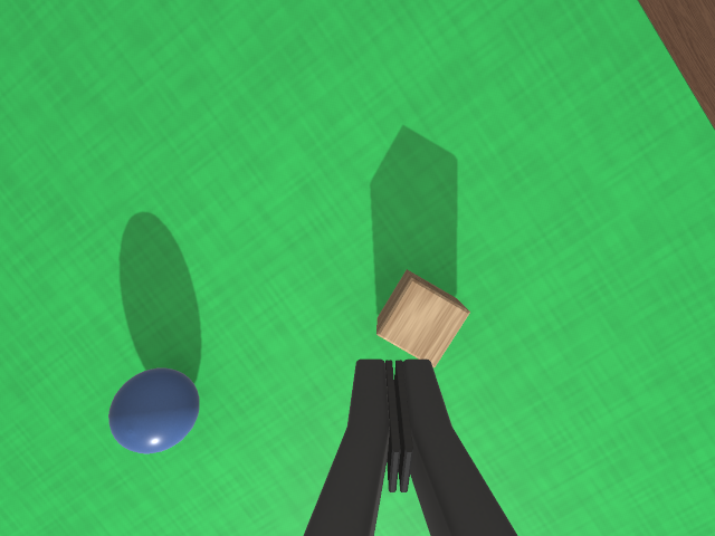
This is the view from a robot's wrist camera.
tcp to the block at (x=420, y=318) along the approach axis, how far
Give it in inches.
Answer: about 2.3 inches
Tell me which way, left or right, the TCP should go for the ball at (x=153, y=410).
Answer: left
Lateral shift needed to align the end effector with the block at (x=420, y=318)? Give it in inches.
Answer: right: 0.7 inches
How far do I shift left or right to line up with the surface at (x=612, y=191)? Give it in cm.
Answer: right: 12.1 centimetres
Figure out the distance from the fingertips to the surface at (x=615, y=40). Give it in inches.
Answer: about 7.9 inches
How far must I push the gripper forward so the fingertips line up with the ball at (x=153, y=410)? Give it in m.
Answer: about 0.038 metres
